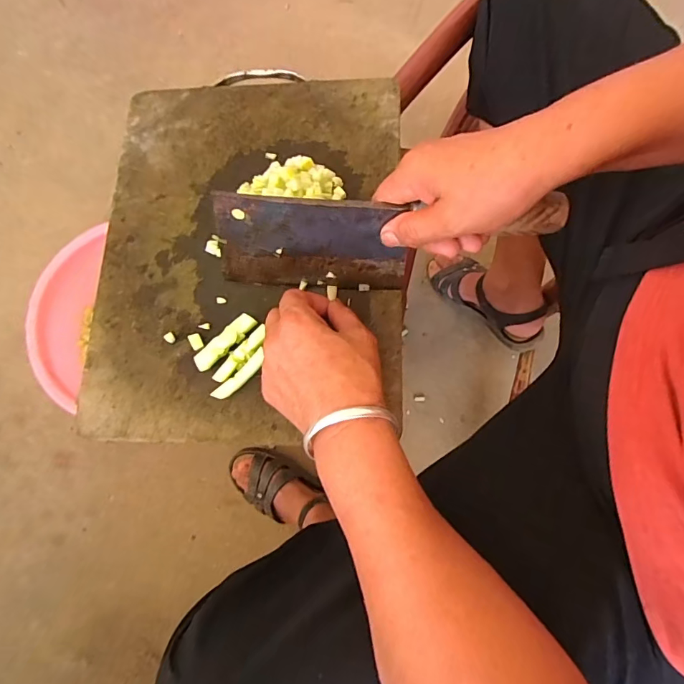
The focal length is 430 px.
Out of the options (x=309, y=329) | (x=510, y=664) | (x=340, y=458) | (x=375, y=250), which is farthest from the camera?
(x=375, y=250)

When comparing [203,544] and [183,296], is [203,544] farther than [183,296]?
Yes

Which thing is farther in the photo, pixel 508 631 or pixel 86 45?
pixel 86 45

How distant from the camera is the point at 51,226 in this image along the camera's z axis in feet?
2.776

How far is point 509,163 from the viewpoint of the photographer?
25.0cm

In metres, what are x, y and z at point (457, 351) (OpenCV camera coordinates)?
(0.205, 0.017, 0.774)

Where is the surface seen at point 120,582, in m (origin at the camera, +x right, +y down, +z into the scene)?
(-0.365, 0.395, 0.714)

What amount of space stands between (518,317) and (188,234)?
1.570 feet

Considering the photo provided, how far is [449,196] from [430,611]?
0.232 metres

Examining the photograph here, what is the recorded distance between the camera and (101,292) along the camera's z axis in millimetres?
400

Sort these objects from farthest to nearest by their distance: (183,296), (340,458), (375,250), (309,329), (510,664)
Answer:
(183,296)
(375,250)
(309,329)
(340,458)
(510,664)

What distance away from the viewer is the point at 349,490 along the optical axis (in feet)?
0.841

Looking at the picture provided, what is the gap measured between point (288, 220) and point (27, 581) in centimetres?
79.7

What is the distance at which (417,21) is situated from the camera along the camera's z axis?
0.917m

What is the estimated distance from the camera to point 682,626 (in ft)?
0.847

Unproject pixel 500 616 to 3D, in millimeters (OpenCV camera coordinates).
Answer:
(80, 139, 219)

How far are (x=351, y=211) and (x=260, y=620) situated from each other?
272 millimetres

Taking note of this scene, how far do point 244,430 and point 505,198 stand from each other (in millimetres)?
258

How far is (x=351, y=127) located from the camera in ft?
1.388

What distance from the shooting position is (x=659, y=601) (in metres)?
0.268

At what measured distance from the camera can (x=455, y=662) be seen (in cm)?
20.7

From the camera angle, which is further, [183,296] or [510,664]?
[183,296]

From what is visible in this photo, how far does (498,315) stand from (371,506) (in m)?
0.501
